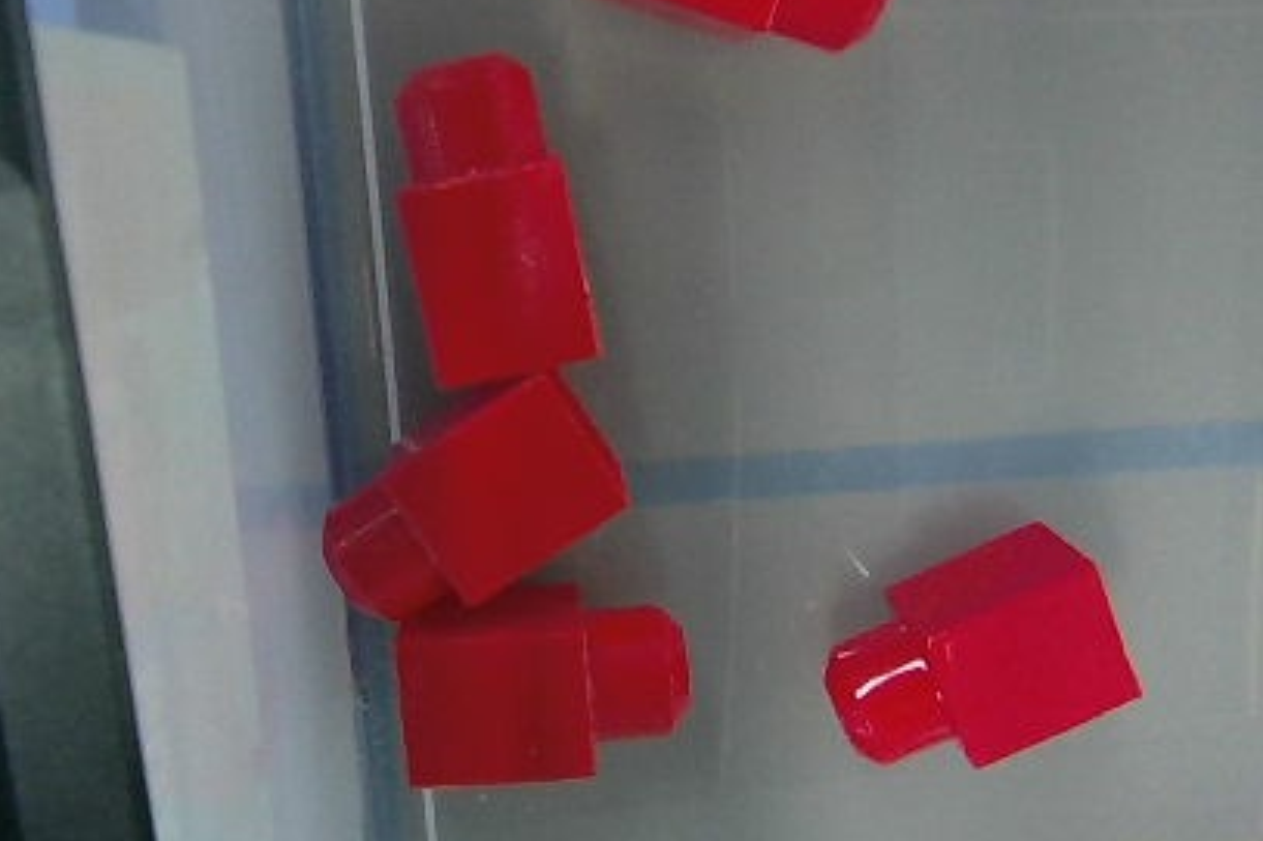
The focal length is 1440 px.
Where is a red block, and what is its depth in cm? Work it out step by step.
Pixel: (994, 659)
Edges: (842, 717), (1106, 602)
Apparent size = √((1106 - 842)² + (717 - 602)²) = 288 px
Physical size ≈ 5.7 cm
Depth = focal length · physical size / apparent size = 1440 · 5.7 / 288 = 28.5 cm
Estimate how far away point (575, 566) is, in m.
0.311
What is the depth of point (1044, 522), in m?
0.308
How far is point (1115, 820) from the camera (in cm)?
33.2
